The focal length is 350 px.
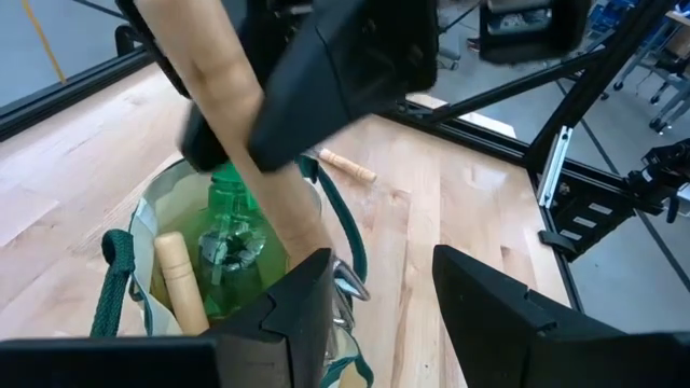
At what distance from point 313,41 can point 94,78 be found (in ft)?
1.83

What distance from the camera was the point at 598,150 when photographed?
3081 millimetres

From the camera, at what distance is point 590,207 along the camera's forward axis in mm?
706

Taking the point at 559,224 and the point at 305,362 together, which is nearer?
the point at 305,362

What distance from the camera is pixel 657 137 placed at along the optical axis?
12.100ft

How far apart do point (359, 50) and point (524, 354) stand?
9.5 cm

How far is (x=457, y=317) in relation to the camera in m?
0.09

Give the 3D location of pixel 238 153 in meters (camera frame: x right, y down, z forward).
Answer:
(-0.028, -0.011, 0.090)

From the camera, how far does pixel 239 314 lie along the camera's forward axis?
0.215 feet

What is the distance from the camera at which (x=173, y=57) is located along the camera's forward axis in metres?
0.08

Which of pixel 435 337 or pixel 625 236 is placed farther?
pixel 625 236

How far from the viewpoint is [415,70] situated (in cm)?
12.7

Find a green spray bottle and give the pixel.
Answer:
(232, 220)

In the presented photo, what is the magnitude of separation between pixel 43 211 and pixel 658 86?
6.02 metres

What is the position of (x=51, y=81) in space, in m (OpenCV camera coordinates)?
(-1.593, -0.624, 1.854)

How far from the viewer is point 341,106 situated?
0.346 ft

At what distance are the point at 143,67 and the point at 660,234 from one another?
3067 mm
